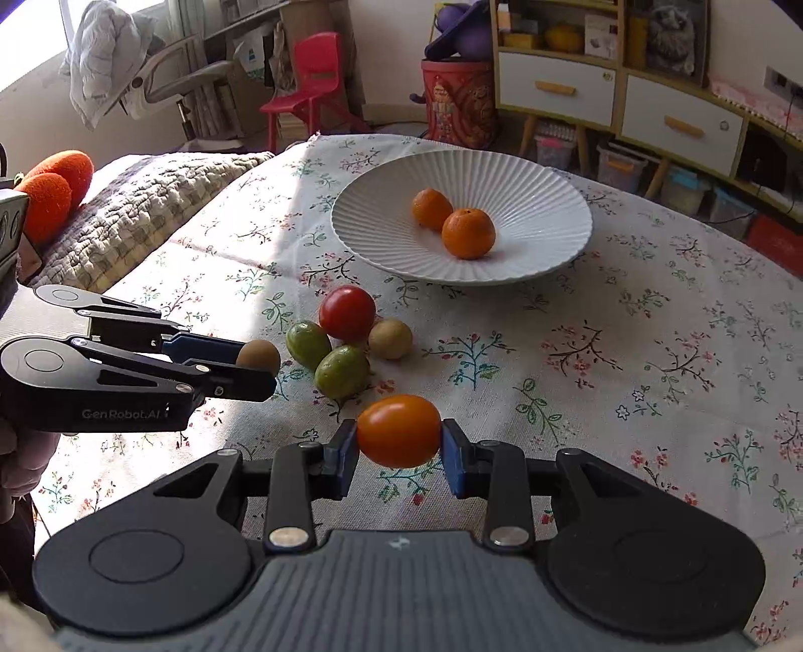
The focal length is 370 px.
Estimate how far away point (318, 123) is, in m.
1.179
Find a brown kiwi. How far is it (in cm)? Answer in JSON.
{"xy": [258, 355], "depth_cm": 19.4}
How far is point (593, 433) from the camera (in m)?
0.189
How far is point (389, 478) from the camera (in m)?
0.186
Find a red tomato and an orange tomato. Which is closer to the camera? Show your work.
Red tomato: pixel (347, 311), depth ≈ 23.9 cm
Orange tomato: pixel (398, 430), depth ≈ 13.2 cm
Compare the depths: 13.2 < 23.9
Answer: orange tomato
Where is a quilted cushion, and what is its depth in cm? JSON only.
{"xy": [135, 211], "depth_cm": 37.4}
